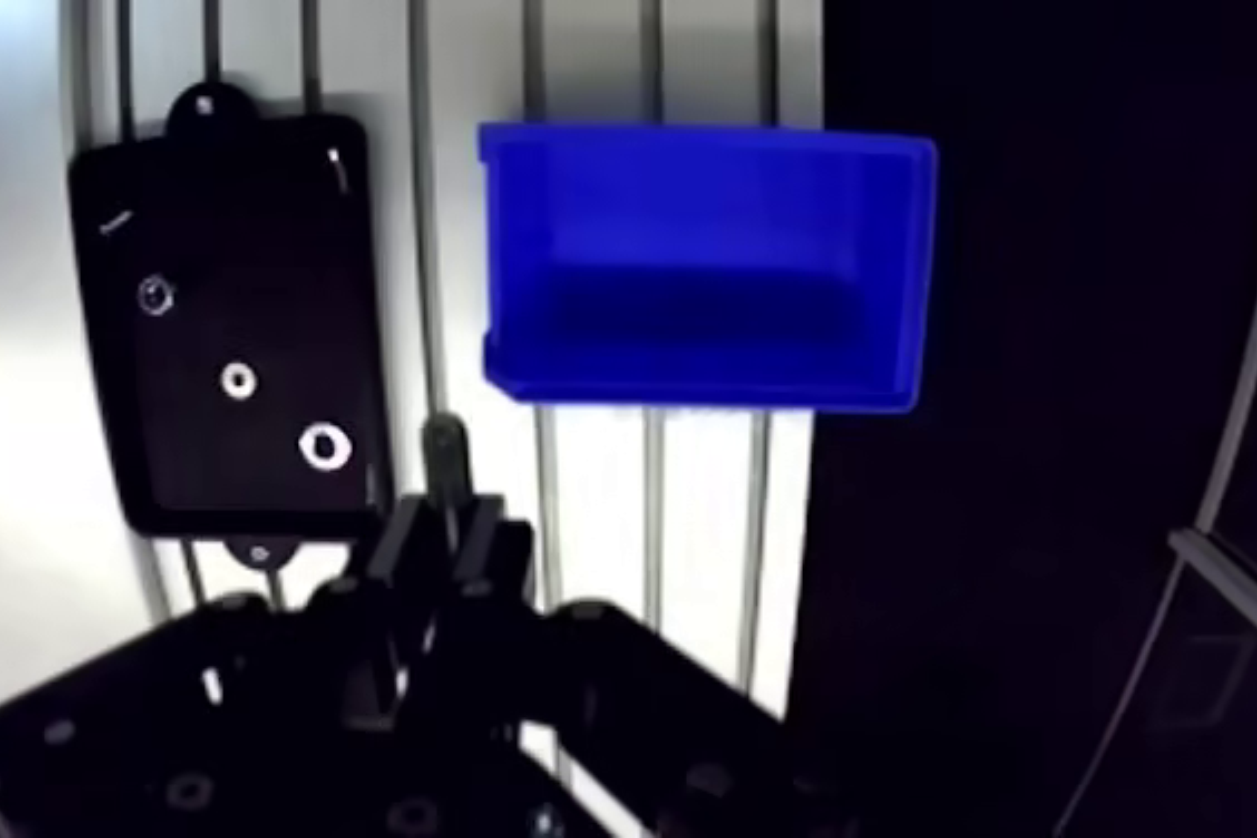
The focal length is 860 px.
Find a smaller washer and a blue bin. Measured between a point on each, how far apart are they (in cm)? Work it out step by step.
Smaller washer: pixel (237, 377), depth: about 38.1 cm
Blue bin: pixel (712, 250), depth: about 36.4 cm
Difference in the image plane: about 22.8 cm
Depth difference = 38.1 - 36.4 = 1.7 cm
Total distance = sqrt(difference in the image plane^2 + depth difference^2) = sqrt(22.8^2 + 1.7^2) = 22.9 cm
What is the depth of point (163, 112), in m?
0.342
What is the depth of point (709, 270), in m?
0.367
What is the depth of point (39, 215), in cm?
34.7
